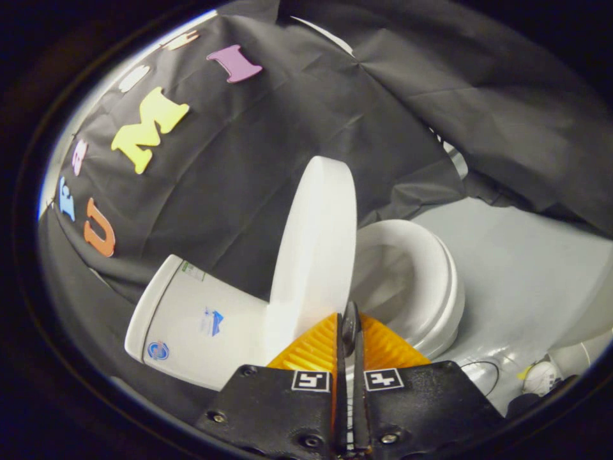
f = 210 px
Input: What's the z-distance of the white tank at 194,326 from the camera (cm)?
Output: 35.5 centimetres.
Input: Could you tell me how far apart the white tank at 194,326 and the spot at pixel 241,240 really are (cm)?
Output: 69.2 centimetres.
Input: Tell me the distance from the viewpoint to the spot at pixel 253,234. I need it in cm.
Output: 102.2 centimetres.
Input: Which object has the greater depth, the spot at pixel 250,124 or the spot at pixel 195,292?
Output: The spot at pixel 250,124.
